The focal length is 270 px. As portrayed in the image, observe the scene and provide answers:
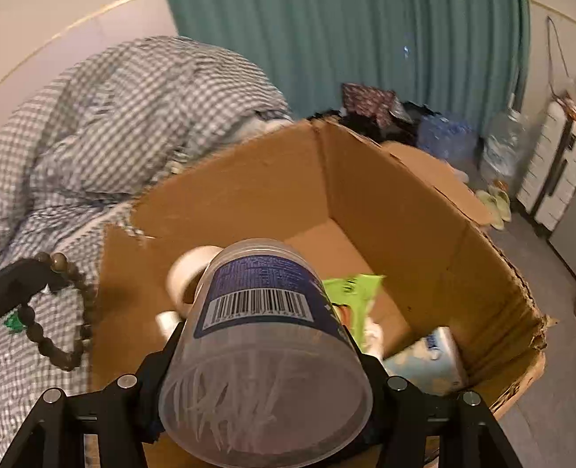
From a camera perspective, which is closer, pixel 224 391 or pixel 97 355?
pixel 224 391

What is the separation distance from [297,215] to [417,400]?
29.1cm

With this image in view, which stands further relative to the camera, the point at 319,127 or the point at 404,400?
the point at 319,127

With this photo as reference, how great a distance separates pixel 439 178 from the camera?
0.176 meters

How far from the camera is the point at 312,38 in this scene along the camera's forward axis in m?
1.361

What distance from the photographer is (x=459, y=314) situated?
17.0cm

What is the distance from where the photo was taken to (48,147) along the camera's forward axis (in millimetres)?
383

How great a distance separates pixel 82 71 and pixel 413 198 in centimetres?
65.2

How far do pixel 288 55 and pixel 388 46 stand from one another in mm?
782

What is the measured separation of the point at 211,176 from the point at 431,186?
20.6 cm

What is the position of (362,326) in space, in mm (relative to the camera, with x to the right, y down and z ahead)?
(61, 74, 206)

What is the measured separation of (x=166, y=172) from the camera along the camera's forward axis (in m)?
0.527

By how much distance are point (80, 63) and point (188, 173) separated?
0.488 metres

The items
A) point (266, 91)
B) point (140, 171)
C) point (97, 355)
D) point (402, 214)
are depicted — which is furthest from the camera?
point (266, 91)

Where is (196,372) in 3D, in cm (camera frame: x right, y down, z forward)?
(-2.3, 3.6, 6.1)

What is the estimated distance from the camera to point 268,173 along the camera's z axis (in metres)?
0.293

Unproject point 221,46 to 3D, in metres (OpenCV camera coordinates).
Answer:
(-0.321, -1.004, 1.163)

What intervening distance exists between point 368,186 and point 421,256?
0.267 ft

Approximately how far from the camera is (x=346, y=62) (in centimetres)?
157.4

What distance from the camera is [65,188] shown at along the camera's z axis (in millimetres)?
432

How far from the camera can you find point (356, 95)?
166.8 centimetres

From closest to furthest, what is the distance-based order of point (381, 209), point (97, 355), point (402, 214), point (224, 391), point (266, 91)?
point (224, 391) → point (97, 355) → point (402, 214) → point (381, 209) → point (266, 91)

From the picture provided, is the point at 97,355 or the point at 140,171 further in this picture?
the point at 140,171
